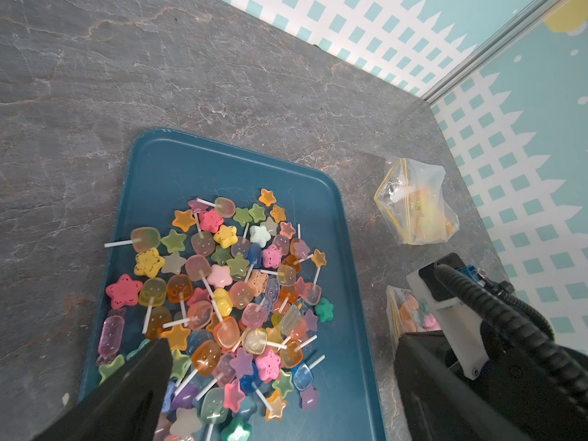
Input: Which is further off, the surface at (364, 396) or the surface at (15, 343)?
Output: The surface at (364, 396).
Input: Which is closer to the camera if you compare the surface at (531, 60) and the tray at (168, 168)?
Output: The tray at (168, 168).
Input: Ranking the surface at (335, 127) and the surface at (66, 35) by distance from the camera, which comes out farther?
Output: The surface at (335, 127).
Input: Report the depth value at the surface at (337, 314). A rough figure will do.
Output: 0.30 m.
Input: Calculate the distance from the surface at (364, 396) to the tray at (168, 168). A rough figure will do.
Output: 0.31 m.
Input: How far is the surface at (113, 117) from where the picture was taken? A rough figure will do.
Output: 0.24 m.
